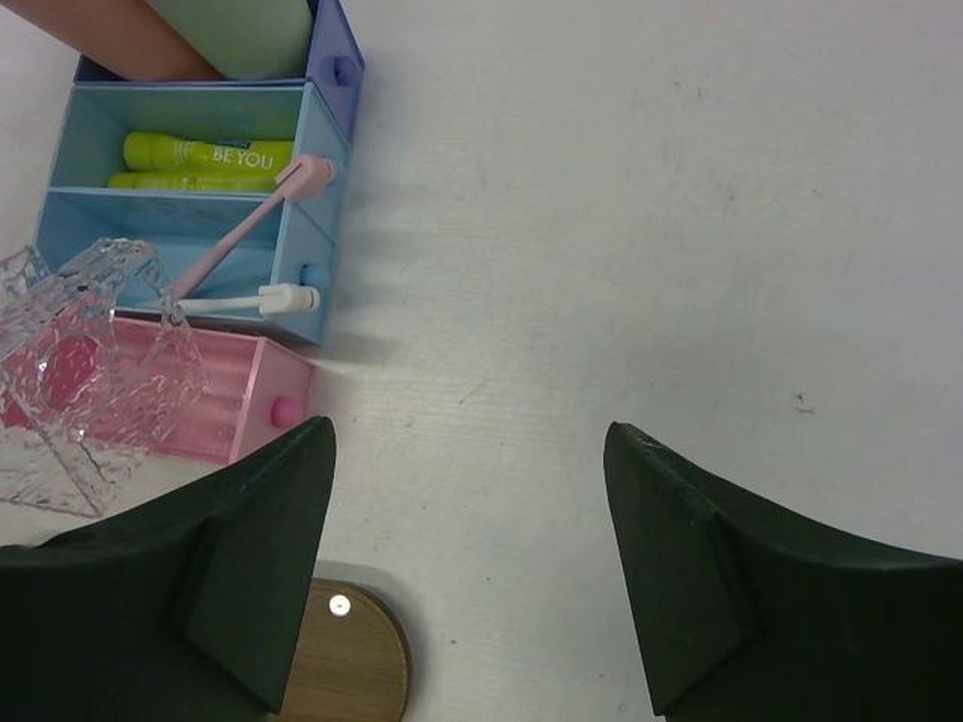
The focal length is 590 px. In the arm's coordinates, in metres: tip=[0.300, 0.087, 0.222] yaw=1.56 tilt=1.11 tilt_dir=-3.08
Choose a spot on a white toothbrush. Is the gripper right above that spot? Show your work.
White toothbrush: at (249, 301)
Going straight down, the gripper lands at: (519, 474)
Gap right in the image ≈ -0.145 m
Gap up in the image ≈ 0.091 m
Image right, in the arm's axes = (cos(yaw), sin(yaw)) = (cos(1.56), sin(1.56)) = (0.011, 1.000)
Image up, in the arm's axes = (-sin(yaw), cos(yaw)) = (-1.000, 0.011)
Move = gap right × image right + gap up × image up = -0.145 × (0.011, 1.000) + 0.091 × (-1.000, 0.011) = (-0.093, -0.144) m
Target = tip + move = (0.300, 0.087) + (-0.093, -0.144) = (0.207, -0.057) m
Length of the move = √((-0.093)² + (-0.144)²) = 0.171 m
Lined up (within 0.02 m)? 0.171 ≥ 0.02, so no
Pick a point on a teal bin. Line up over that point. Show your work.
Teal bin: at (91, 226)
Going straight down, the gripper lands at: (519, 474)
Gap right in the image ≈ -0.287 m
Gap up in the image ≈ 0.163 m
Image right, in the arm's axes = (cos(yaw), sin(yaw)) = (cos(1.56), sin(1.56)) = (0.011, 1.000)
Image up, in the arm's axes = (-sin(yaw), cos(yaw)) = (-1.000, 0.011)
Move = gap right × image right + gap up × image up = -0.287 × (0.011, 1.000) + 0.163 × (-1.000, 0.011) = (-0.166, -0.285) m
Target = tip + move = (0.300, 0.087) + (-0.166, -0.285) = (0.134, -0.198) m
Length of the move = √((-0.166)² + (-0.285)²) = 0.330 m
Lined up before moving (within 0.02 m)? 0.330 ≥ 0.02, so no
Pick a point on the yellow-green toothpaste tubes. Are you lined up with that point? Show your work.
Yellow-green toothpaste tubes: at (208, 155)
Going straight down, the gripper lands at: (519, 474)
Gap right in the image ≈ -0.210 m
Gap up in the image ≈ 0.215 m
Image right, in the arm's axes = (cos(yaw), sin(yaw)) = (cos(1.56), sin(1.56)) = (0.011, 1.000)
Image up, in the arm's axes = (-sin(yaw), cos(yaw)) = (-1.000, 0.011)
Move = gap right × image right + gap up × image up = -0.210 × (0.011, 1.000) + 0.215 × (-1.000, 0.011) = (-0.217, -0.208) m
Target = tip + move = (0.300, 0.087) + (-0.217, -0.208) = (0.083, -0.121) m
Length of the move = √((-0.217)² + (-0.208)²) = 0.301 m
Lined up (within 0.02 m)? 0.301 ≥ 0.02, so no
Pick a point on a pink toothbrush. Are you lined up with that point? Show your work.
Pink toothbrush: at (226, 241)
Going straight down, the gripper lands at: (519, 474)
Gap right in the image ≈ -0.172 m
Gap up in the image ≈ 0.136 m
Image right, in the arm's axes = (cos(yaw), sin(yaw)) = (cos(1.56), sin(1.56)) = (0.011, 1.000)
Image up, in the arm's axes = (-sin(yaw), cos(yaw)) = (-1.000, 0.011)
Move = gap right × image right + gap up × image up = -0.172 × (0.011, 1.000) + 0.136 × (-1.000, 0.011) = (-0.138, -0.171) m
Target = tip + move = (0.300, 0.087) + (-0.138, -0.171) = (0.162, -0.084) m
Length of the move = √((-0.138)² + (-0.171)²) = 0.220 m
Lined up (within 0.02 m)? 0.220 ≥ 0.02, so no
